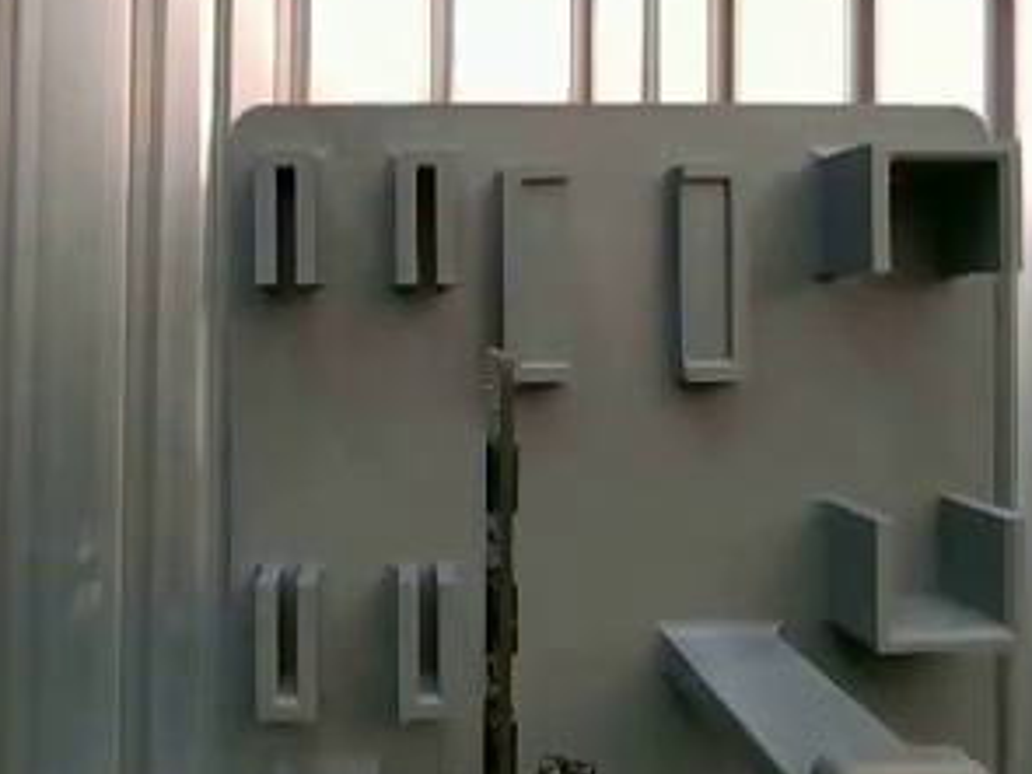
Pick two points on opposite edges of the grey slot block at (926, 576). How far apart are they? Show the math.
True span: about 4.3 cm
Edge pixels: (832, 579), (1010, 574)
Span in the image = sqrt((1010 - 832)^2 + (579 - 574)^2) = 178 px
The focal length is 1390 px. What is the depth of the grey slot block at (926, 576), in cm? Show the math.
Distance = focal length * true span / span in the image = 1390 * 4.3 / 178 = 33.6 cm
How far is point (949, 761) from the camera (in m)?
0.243
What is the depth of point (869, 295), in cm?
37.8
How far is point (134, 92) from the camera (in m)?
0.381
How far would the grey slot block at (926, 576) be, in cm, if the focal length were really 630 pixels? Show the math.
Distance = focal length * true span / span in the image = 630 * 4.3 / 178 = 15.2 cm
